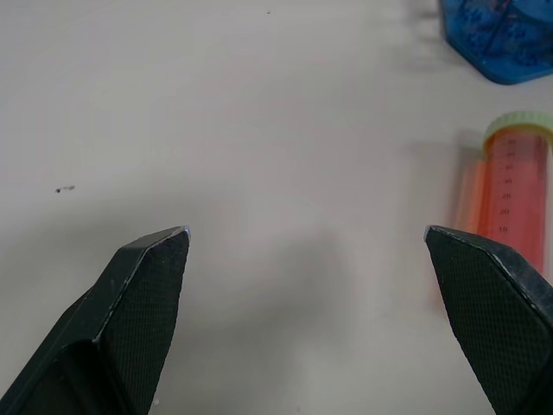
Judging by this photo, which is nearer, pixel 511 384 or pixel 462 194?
pixel 511 384

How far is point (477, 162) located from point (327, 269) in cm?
11.4

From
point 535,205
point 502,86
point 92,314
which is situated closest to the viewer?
point 92,314

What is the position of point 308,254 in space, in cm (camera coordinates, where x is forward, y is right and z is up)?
(15.5, 1.4, -2.1)

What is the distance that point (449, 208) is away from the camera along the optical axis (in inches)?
6.95

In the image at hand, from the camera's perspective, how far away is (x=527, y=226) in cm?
14.6

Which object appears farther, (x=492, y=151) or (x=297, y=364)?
(x=492, y=151)

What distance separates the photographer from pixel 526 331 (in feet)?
0.201

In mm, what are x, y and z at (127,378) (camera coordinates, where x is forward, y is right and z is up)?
(63, -27, -31)

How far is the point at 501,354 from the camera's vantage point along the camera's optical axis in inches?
2.66

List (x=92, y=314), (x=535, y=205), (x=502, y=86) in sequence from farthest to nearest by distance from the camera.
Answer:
(x=502, y=86)
(x=535, y=205)
(x=92, y=314)

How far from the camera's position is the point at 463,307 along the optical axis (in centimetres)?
8.1

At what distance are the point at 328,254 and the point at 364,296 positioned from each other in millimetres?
24

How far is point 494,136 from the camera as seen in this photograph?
180mm

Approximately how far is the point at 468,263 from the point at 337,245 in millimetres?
82

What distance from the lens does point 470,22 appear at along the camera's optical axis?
24.5cm

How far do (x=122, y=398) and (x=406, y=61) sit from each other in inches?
10.29

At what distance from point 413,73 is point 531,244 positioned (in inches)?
5.72

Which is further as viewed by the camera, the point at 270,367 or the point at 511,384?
the point at 270,367

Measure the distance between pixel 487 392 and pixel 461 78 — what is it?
224 mm

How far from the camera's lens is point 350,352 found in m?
0.129

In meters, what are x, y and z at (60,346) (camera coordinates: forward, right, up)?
(0.055, -0.035, -0.022)

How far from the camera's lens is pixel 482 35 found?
0.781ft
